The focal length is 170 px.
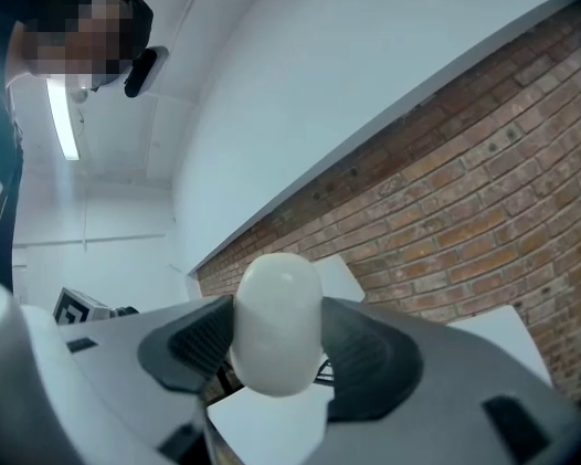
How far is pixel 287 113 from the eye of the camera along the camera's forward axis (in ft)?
1.958

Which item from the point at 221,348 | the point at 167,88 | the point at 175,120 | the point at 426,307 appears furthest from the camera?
the point at 175,120

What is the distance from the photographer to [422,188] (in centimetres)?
44.1

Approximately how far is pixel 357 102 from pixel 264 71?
625 millimetres

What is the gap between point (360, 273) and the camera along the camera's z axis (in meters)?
0.617

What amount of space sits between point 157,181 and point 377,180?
118.02 inches

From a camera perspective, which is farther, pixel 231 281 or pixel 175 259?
pixel 175 259

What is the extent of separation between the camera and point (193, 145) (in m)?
1.412

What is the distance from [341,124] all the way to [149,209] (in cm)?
275.9

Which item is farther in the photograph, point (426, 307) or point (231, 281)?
point (231, 281)

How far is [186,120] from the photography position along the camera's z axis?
1486 mm

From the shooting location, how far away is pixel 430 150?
1.320 ft

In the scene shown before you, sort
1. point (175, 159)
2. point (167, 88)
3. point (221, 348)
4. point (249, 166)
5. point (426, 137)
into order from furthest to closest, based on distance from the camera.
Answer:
point (175, 159) > point (167, 88) > point (249, 166) > point (426, 137) > point (221, 348)

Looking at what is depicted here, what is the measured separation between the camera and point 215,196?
110.6cm

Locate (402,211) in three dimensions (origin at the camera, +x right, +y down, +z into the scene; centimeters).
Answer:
(37.1, -6.4, 49.4)

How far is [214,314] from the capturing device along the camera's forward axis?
0.246ft

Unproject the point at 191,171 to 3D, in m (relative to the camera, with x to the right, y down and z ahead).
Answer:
(-1.012, -0.610, 1.487)

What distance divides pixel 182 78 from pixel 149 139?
34.87 inches

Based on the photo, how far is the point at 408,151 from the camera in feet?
1.474

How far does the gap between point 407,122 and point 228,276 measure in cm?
157.0

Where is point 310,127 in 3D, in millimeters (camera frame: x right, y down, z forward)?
(76, -376, 534)

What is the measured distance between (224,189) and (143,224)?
191.7cm

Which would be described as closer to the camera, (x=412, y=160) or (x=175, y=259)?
(x=412, y=160)
